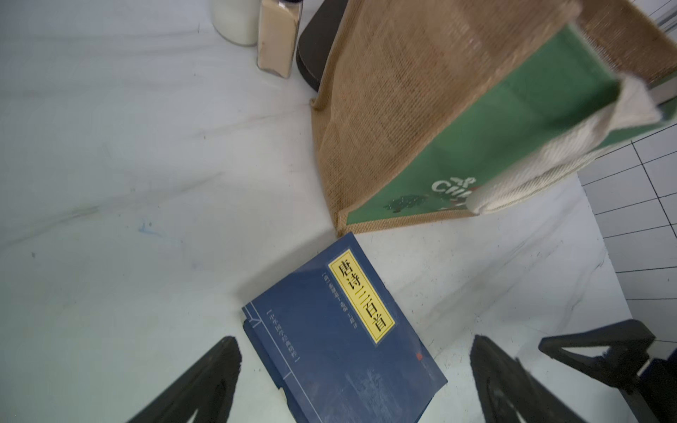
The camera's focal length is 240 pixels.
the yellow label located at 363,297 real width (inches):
1
